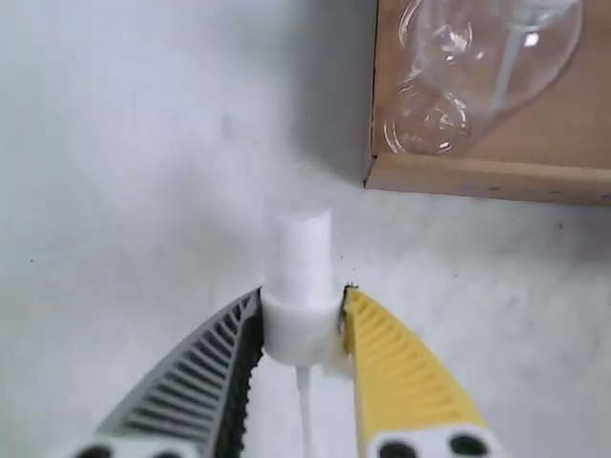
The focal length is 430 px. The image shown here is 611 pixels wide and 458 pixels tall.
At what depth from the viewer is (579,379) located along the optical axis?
18.3cm

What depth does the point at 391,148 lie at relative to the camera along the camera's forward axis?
0.145m

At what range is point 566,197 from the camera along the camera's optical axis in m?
0.170

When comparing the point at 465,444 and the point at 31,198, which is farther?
the point at 31,198

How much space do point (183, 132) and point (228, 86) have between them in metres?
0.030

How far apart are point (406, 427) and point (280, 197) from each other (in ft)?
0.437

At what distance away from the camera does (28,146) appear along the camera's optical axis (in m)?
0.211

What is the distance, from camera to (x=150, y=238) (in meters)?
0.203

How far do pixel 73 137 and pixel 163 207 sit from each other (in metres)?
0.057

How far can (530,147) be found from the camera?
0.466ft

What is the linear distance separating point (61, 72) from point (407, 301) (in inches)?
7.83

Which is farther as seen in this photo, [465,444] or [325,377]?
[325,377]

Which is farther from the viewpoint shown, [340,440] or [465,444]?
[340,440]

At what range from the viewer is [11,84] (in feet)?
0.703

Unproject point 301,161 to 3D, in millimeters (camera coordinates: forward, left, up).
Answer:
(200, 3, 33)

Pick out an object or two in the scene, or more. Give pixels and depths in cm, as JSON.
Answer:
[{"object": "cardboard box", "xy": [477, 176], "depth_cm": 14.9}]

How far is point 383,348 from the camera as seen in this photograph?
10.5 cm

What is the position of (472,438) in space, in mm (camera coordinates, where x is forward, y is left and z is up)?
(74, -28, -35)
